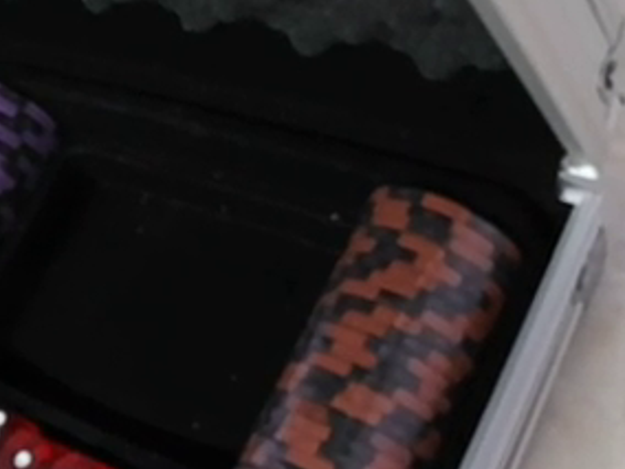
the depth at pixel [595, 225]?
24.3 cm
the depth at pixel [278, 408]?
23.0 cm
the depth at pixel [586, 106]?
21.7 cm
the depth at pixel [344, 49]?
26.4 cm
